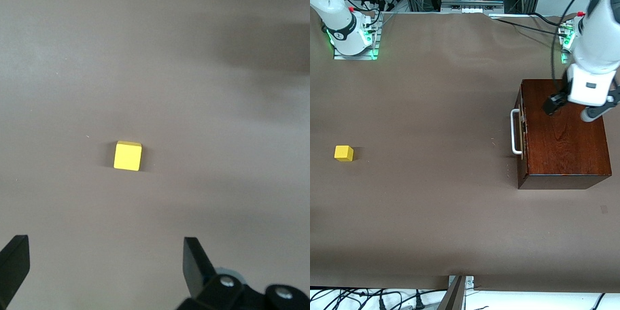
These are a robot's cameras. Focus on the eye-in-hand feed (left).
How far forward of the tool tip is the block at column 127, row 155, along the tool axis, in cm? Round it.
About 35cm, forward only.
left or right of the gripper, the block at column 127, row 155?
My answer: right.
